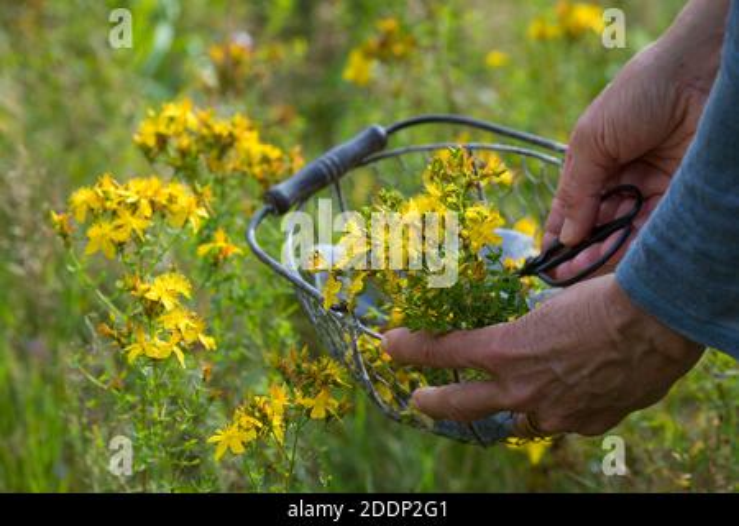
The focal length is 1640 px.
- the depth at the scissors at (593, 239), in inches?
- 39.2 inches
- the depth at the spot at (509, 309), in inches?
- 35.4 inches
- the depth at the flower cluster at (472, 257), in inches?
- 34.6 inches
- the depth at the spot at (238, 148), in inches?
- 45.5 inches
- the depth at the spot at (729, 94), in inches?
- 31.2 inches
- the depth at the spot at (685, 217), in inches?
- 32.0 inches
